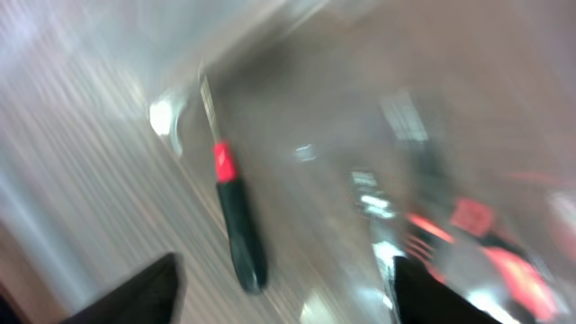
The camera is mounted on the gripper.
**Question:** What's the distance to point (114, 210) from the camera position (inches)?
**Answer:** 8.5 inches.

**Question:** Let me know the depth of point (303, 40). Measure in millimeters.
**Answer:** 173 millimeters.

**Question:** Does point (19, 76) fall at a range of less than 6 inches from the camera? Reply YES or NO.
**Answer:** NO.

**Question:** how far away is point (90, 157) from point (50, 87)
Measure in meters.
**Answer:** 0.057 meters.

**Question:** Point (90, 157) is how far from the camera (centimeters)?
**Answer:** 21.3 centimeters.

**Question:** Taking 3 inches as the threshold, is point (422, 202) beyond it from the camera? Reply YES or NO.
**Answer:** YES.

